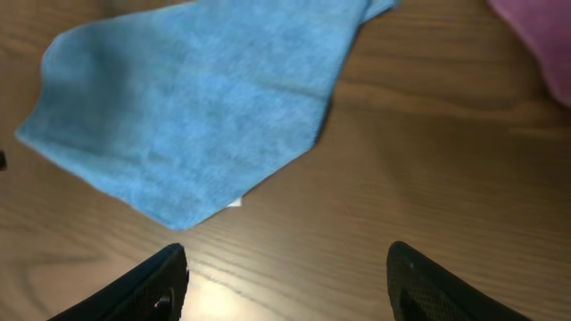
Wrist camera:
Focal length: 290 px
Is the small white tag seen at (234, 204) right of the gripper or left of it? Return JSON.
Answer:
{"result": "left"}
Is the cloth seen at (197, 116) right of the gripper or left of it? Return JSON.
Answer:
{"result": "left"}
Determine if the end effector, advanced 10 centimetres along its pointing direction, would still be short of the cloth seen at (197, 116). Return JSON.
Answer:
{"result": true}
What is the projected distance from the fingertips to the small white tag seen at (234, 204) along the approach direction, in centimetres? Roughly is fine. Return JSON.
Answer:
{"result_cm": 14}
